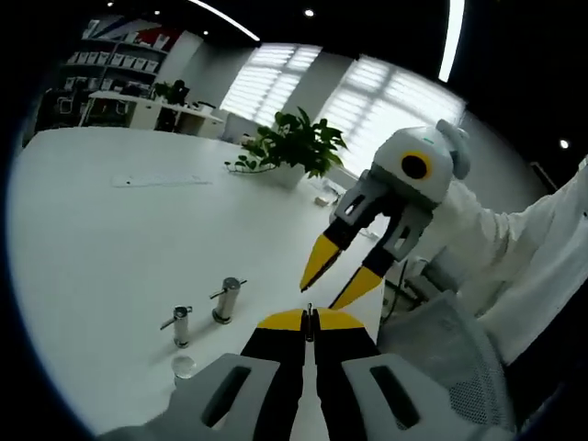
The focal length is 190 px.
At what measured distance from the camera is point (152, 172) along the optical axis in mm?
384

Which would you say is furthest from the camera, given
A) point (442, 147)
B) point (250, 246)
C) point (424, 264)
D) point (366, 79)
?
point (366, 79)

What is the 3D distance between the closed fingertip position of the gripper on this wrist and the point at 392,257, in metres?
0.084

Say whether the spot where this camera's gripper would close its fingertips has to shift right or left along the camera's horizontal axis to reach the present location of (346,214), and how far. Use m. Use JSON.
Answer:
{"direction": "right", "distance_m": 0.033}

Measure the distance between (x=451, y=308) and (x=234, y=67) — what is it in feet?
16.046

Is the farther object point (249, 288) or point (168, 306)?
point (249, 288)

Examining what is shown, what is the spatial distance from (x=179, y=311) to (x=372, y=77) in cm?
303.8

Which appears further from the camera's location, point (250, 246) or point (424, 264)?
point (424, 264)

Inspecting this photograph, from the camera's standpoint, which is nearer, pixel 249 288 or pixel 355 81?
pixel 249 288

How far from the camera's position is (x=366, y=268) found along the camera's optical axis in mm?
149

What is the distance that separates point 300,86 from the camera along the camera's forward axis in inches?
96.04

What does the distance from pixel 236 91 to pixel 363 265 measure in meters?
4.225

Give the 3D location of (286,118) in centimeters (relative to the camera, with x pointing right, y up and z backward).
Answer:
(-9.2, 46.8, -77.0)

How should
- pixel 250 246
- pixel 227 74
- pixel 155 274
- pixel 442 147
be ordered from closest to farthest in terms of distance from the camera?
pixel 442 147 → pixel 155 274 → pixel 250 246 → pixel 227 74

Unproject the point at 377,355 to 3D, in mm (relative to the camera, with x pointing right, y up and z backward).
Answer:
(28, -51, -61)

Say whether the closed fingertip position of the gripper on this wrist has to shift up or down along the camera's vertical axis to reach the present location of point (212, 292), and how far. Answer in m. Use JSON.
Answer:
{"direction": "down", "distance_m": 0.034}

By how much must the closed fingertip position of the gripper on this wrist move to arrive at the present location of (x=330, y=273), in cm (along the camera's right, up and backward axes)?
(4.9, -5.2, -31.5)

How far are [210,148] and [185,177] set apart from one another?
491 millimetres

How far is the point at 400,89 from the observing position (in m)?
1.917

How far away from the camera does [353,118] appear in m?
2.256

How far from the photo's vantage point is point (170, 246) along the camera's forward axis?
25.1cm

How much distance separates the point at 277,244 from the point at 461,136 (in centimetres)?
38.9

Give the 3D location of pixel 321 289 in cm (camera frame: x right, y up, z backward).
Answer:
(2.7, -12.6, -36.1)

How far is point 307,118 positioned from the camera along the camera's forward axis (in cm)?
77.5

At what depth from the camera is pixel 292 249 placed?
44.1cm

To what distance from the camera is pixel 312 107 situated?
2416 mm

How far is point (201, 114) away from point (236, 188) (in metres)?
2.818
